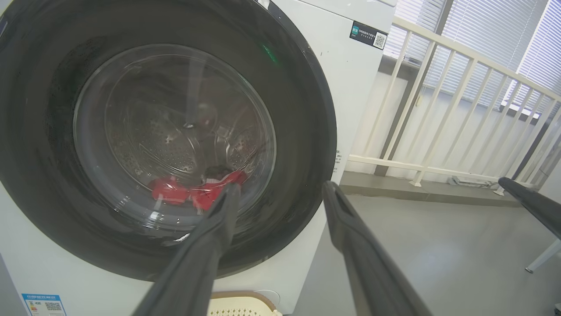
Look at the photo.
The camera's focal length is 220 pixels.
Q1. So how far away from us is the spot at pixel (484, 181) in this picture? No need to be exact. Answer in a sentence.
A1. From where the picture was taken, the spot at pixel (484, 181) is about 1.8 m away.

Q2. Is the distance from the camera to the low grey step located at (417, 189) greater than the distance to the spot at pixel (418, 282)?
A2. Yes.

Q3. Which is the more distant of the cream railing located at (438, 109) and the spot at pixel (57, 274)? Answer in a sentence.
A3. Given the cream railing located at (438, 109) and the spot at pixel (57, 274), the farther one from the lens is the cream railing located at (438, 109).

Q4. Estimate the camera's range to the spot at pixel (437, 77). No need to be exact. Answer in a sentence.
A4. Relative to the camera, the spot at pixel (437, 77) sits at a depth of 1.4 m.

